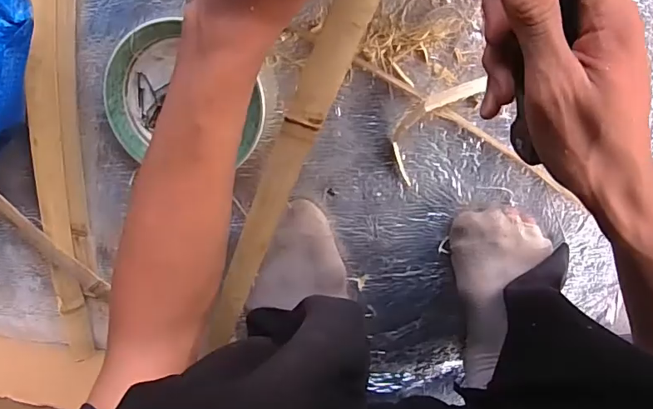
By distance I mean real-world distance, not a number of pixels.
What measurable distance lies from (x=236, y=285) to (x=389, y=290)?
0.144m

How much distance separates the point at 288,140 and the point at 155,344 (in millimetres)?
163

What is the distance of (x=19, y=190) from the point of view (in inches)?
17.59

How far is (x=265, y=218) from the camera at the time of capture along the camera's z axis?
376 millimetres

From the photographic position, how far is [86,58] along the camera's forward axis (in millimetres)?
389

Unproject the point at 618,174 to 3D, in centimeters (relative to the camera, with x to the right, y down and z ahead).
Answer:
(13.0, -1.2, 20.2)

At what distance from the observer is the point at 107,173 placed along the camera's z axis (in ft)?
1.448

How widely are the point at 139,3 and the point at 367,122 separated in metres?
0.207

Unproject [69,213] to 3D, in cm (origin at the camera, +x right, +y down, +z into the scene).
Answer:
(-24.3, 1.2, 44.2)

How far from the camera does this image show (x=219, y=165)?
11.37 inches

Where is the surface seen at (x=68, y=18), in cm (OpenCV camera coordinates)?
(-21.0, -14.7, 35.6)

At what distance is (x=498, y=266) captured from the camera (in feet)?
1.416

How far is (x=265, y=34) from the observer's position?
0.248 meters

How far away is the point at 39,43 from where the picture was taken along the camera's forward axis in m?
0.351

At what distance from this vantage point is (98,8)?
0.365 metres
